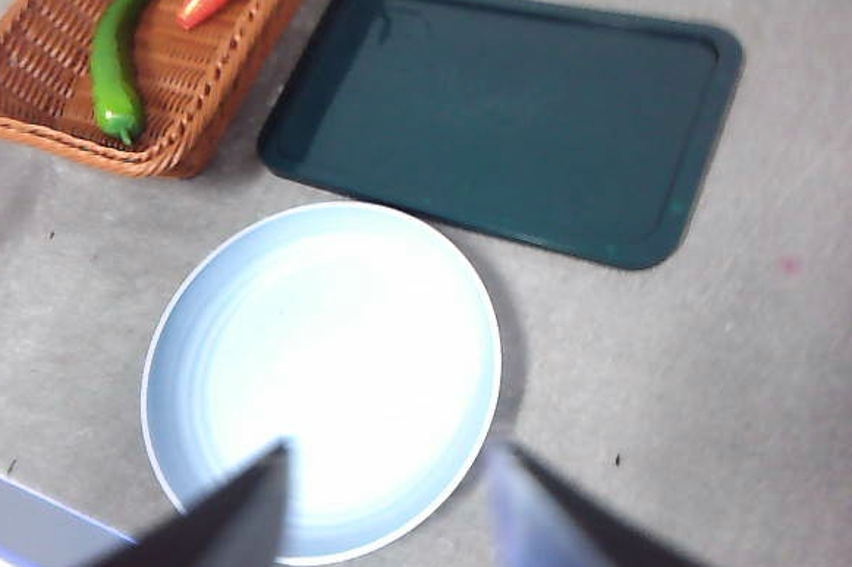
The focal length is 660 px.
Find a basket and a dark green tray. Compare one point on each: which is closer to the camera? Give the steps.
Basket: at (53, 115), depth ≈ 48.5 cm
Dark green tray: at (500, 115), depth ≈ 40.1 cm
Compare the depths: 40.1 < 48.5
Closer: dark green tray
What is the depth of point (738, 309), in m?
0.333
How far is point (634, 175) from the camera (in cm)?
36.8
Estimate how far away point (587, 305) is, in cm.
35.1
